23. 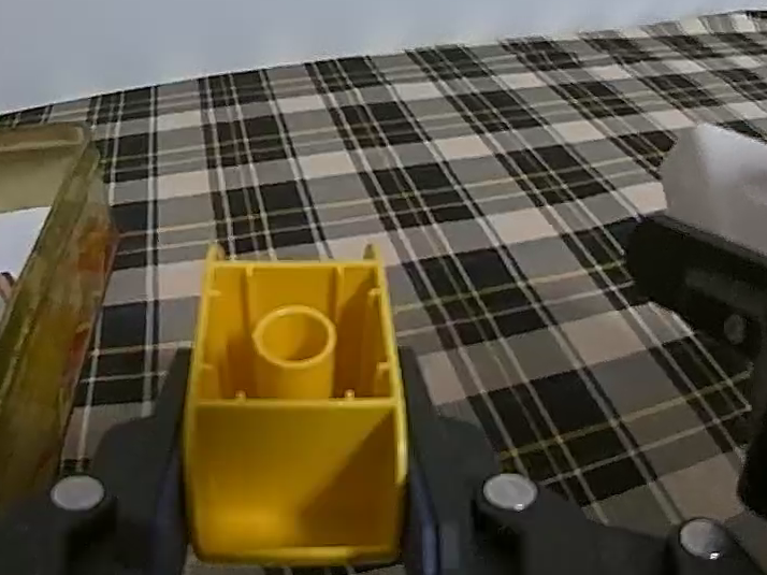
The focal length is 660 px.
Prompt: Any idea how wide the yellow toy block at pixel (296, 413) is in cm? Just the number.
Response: 3.4

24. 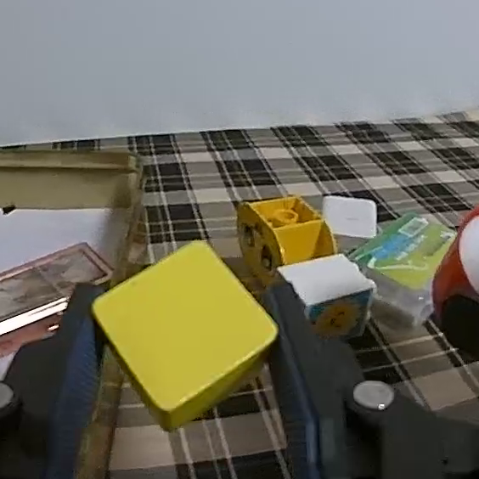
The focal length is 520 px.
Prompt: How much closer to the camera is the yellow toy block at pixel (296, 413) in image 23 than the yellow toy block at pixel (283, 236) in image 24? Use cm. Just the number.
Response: 16.5

